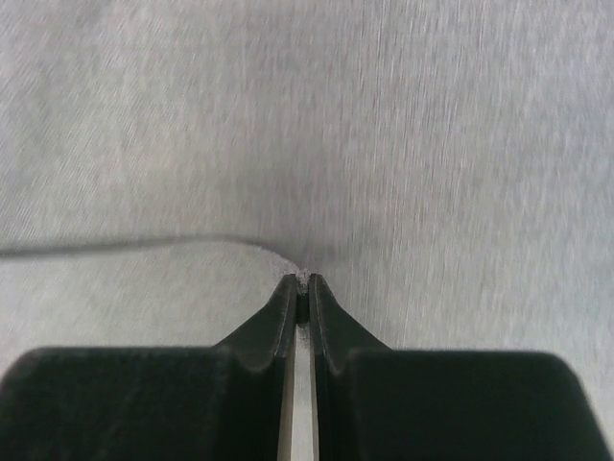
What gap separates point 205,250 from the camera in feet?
0.540

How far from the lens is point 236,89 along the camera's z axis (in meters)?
0.135

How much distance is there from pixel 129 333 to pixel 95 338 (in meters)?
0.018

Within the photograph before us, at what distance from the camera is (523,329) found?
0.582 feet

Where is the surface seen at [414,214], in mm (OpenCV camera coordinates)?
(44, -8, 155)

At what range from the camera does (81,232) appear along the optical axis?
16.3cm

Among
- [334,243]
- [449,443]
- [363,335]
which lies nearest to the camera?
[449,443]

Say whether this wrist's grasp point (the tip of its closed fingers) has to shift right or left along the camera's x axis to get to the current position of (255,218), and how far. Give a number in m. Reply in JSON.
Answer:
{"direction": "left", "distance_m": 0.020}

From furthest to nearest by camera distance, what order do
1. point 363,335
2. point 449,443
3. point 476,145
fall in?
point 476,145
point 363,335
point 449,443

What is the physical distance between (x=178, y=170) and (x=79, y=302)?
0.082 meters

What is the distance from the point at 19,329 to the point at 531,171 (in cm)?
23.6

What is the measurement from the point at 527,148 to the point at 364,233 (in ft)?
0.226

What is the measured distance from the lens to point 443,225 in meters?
0.157

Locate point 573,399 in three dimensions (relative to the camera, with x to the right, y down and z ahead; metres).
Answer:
(0.023, 0.014, 0.032)

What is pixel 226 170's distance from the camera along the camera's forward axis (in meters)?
0.150

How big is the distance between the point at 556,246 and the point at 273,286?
0.123m

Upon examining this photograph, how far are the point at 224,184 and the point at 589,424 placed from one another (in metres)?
0.139

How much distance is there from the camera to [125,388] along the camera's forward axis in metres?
0.033

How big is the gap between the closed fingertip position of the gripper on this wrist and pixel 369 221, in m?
0.037

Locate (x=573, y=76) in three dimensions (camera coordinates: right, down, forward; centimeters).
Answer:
(9.3, -5.5, 13.0)

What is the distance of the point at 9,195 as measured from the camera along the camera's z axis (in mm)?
151

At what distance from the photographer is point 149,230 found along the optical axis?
16.2cm

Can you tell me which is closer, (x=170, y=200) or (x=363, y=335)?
(x=363, y=335)

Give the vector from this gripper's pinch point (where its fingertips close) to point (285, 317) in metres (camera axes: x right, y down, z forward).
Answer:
(-0.004, 0.002, -0.051)

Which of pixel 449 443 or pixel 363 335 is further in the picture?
pixel 363 335

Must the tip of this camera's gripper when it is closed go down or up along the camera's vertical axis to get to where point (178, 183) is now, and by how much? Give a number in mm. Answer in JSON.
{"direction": "up", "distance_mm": 40}

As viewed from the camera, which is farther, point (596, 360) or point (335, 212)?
point (596, 360)
